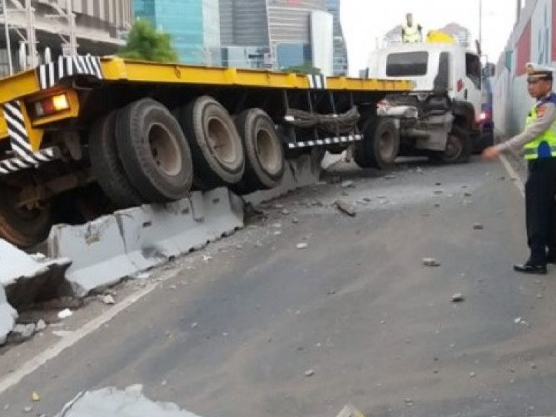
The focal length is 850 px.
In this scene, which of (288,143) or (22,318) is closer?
(22,318)

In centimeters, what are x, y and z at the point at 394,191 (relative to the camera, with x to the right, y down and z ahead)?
(178, -26, 1301)

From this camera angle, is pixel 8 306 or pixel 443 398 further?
pixel 8 306

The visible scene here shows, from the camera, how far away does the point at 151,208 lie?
835 centimetres

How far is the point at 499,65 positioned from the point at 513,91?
12.0 m

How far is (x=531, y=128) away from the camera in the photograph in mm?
6940

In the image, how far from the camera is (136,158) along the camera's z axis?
323 inches

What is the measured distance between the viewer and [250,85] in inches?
428

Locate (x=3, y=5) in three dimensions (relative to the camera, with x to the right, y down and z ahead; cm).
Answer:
(-1572, -1160, 4949)

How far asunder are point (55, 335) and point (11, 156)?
3.49 meters

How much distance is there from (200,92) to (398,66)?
8.57m

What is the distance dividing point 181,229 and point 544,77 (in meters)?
3.86

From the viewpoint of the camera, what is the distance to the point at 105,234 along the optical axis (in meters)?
7.48

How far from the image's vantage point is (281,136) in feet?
40.8

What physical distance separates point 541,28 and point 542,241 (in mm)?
9015

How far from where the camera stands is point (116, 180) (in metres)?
8.31

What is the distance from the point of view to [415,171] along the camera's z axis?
53.6ft

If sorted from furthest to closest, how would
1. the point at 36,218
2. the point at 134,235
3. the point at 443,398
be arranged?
1. the point at 36,218
2. the point at 134,235
3. the point at 443,398

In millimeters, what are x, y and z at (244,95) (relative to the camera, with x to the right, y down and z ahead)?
(-438, -1497, 11383)

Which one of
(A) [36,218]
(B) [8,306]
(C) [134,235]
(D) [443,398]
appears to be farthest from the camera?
(A) [36,218]

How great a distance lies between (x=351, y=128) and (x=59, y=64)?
7783 mm

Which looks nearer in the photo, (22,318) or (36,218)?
(22,318)

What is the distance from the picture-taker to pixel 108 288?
7.20 m
